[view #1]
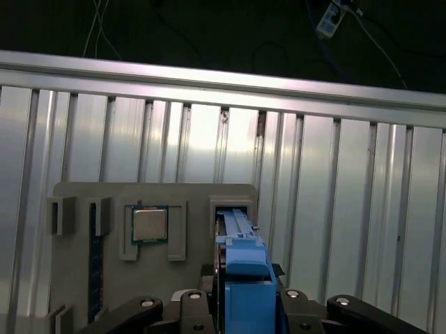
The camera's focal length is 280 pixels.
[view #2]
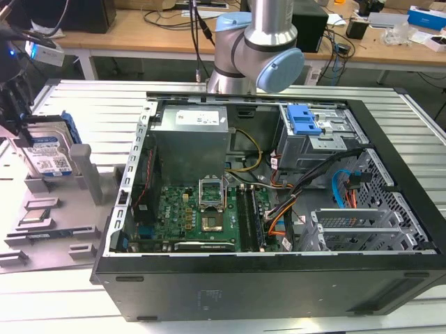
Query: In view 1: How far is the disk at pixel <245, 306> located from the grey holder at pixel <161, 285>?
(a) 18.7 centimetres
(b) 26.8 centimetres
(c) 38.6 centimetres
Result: (a)
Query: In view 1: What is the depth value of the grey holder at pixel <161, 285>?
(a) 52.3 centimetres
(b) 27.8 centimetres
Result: (b)
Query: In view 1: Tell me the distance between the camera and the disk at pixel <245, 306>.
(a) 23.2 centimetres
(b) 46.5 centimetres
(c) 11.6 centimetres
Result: (c)
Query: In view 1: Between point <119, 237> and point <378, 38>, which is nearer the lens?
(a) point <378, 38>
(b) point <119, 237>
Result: (b)
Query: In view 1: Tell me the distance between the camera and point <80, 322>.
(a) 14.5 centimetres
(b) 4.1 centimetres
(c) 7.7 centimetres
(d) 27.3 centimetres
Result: (d)
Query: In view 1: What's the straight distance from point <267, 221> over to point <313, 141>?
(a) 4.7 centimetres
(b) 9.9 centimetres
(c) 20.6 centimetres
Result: (b)
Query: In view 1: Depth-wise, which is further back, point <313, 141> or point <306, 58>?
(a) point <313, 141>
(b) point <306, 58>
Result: (b)
